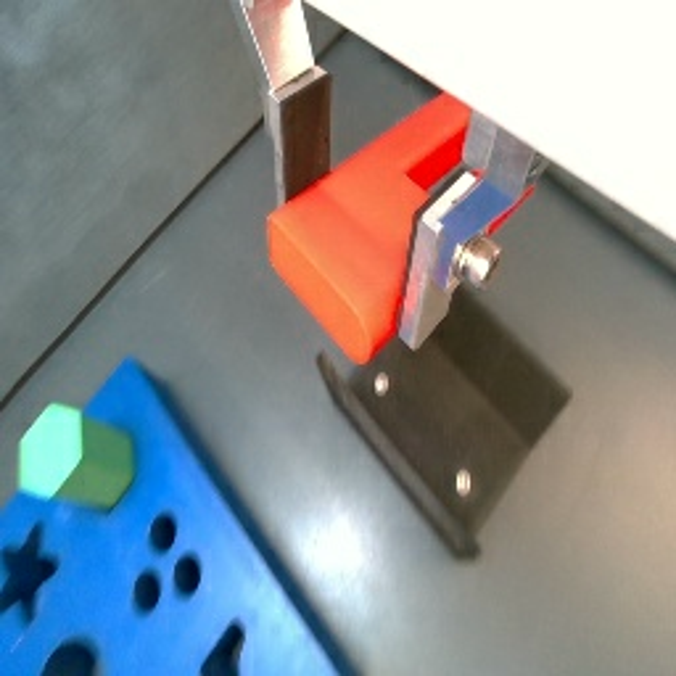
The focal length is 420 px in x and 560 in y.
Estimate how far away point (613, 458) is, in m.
0.275
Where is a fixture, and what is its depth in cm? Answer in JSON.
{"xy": [455, 402], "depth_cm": 29.6}
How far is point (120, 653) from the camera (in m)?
0.243
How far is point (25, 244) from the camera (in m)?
0.344
